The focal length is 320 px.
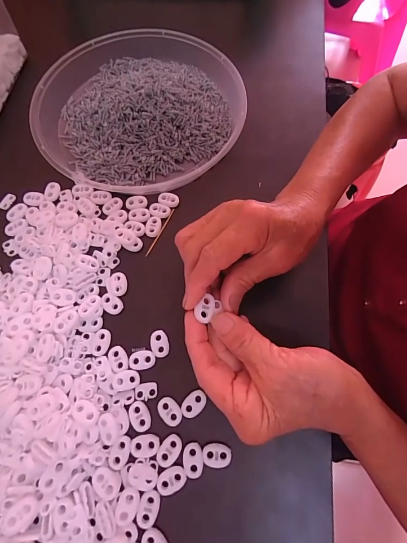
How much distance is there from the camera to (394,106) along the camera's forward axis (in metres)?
0.28

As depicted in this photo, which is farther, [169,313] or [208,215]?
[169,313]

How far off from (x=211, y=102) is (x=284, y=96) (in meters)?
0.10

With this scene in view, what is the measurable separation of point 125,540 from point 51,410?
104 millimetres

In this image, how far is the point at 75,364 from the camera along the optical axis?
292 mm

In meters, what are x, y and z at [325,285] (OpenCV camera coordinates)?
(0.168, 0.013, 0.431)

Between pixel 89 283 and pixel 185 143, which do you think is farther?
pixel 185 143

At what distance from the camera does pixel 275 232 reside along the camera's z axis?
225mm

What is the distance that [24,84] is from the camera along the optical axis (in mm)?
405

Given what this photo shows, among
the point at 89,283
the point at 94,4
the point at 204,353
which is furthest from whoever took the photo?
the point at 94,4

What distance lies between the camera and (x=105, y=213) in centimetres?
33.2

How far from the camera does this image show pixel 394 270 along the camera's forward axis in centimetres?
27.7

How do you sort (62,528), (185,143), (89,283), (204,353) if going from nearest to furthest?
(204,353)
(62,528)
(89,283)
(185,143)

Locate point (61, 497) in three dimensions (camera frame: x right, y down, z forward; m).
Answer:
(-0.102, 0.159, 0.264)

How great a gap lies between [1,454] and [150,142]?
302 millimetres

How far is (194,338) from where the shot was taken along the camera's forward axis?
23.9 cm

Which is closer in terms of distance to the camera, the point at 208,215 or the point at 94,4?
the point at 208,215

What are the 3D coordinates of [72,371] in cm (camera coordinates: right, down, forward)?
(-11.0, 8.0, 29.0)

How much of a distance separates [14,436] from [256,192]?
0.983 feet

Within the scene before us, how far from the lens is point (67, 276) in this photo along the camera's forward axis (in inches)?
12.06

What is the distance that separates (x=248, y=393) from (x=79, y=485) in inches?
6.02

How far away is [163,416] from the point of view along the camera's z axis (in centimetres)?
28.1

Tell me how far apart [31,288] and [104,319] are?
0.07 m
